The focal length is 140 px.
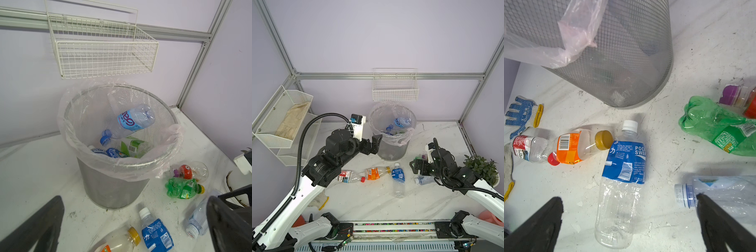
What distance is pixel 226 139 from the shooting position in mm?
718

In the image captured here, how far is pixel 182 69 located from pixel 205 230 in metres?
0.674

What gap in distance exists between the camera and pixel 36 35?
16.06 inches

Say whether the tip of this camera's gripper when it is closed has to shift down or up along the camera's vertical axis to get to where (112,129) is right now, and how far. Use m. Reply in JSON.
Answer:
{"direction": "up", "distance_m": 0.038}

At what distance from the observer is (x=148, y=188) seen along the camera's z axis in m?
0.513

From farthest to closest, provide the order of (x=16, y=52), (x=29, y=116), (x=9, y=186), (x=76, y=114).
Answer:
(x=29, y=116) → (x=9, y=186) → (x=16, y=52) → (x=76, y=114)

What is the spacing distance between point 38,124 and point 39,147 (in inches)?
3.32

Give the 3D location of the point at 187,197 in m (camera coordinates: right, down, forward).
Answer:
(0.224, 0.241, 0.497)

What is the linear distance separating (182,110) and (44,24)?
0.834 m

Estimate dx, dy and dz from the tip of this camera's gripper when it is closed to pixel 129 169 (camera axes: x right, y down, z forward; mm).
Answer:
(0, 20, 154)

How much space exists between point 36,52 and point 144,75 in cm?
41.9

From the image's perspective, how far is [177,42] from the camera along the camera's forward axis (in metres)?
0.621

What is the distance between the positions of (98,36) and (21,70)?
256mm

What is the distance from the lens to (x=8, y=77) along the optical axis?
450 mm

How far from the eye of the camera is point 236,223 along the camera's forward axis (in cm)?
6.7

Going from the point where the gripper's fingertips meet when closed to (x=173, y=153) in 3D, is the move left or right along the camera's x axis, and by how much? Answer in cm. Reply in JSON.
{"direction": "right", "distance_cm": 8.9}

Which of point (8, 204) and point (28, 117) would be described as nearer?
point (8, 204)

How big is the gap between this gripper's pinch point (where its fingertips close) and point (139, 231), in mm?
411

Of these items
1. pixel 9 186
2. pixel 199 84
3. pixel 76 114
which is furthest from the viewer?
pixel 199 84

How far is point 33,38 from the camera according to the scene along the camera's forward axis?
40.9cm

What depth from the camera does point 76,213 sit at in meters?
0.436

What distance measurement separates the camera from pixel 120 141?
0.489m

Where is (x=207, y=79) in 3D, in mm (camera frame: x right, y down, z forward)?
(449, -240, 738)

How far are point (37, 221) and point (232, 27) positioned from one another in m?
0.856

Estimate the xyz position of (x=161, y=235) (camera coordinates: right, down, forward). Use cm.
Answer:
(9.7, 27.7, 38.1)

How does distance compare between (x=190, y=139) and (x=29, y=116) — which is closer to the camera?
(x=29, y=116)

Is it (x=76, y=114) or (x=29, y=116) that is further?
(x=29, y=116)
